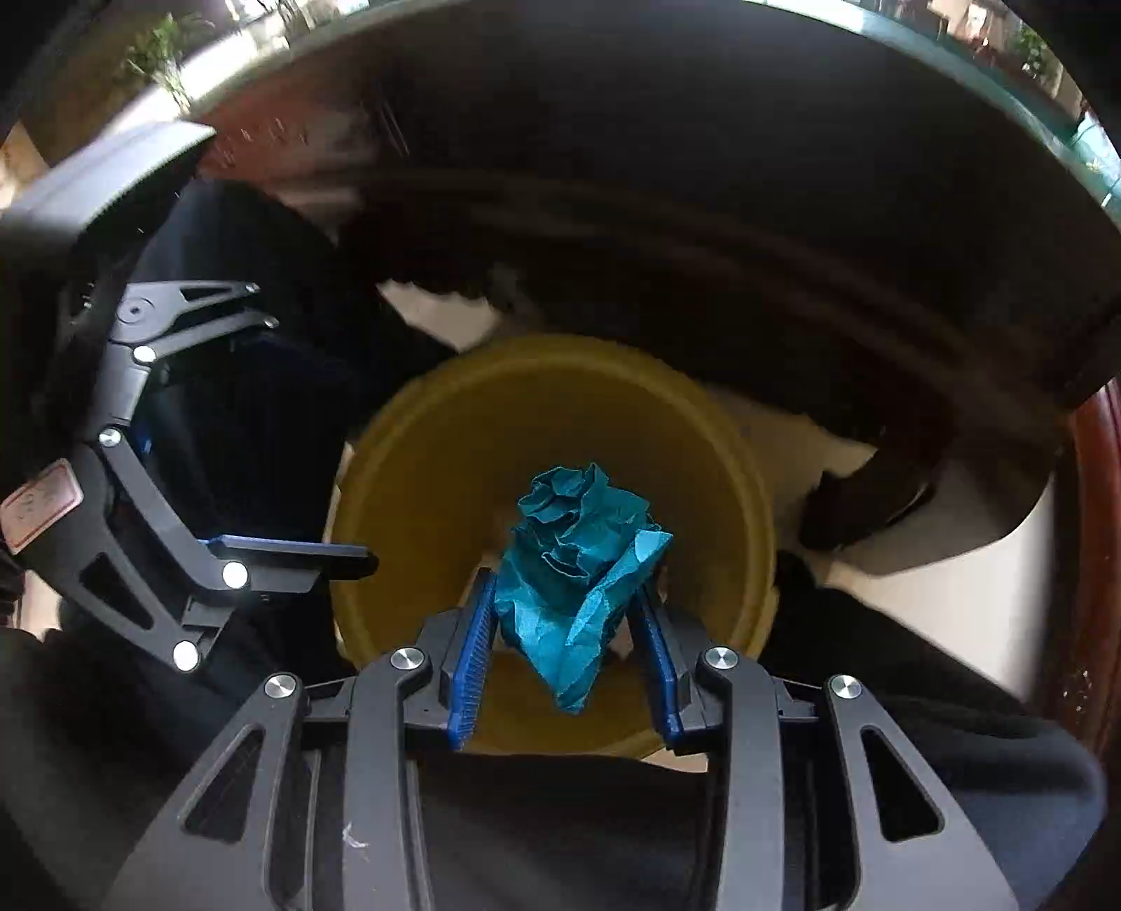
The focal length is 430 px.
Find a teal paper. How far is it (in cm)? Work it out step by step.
Location: (586, 545)
Edge pixels: (524, 654), (612, 487)
Size in pixels = sqrt((612 - 524)**2 + (654 - 487)**2) = 189 px
True size ~ 4.8 cm
Depth = focal length * true size / size in pixels = 430 * 4.8 / 189 = 10.9 cm
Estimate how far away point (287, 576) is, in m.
0.105
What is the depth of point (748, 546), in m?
0.238
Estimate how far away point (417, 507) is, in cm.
34.8
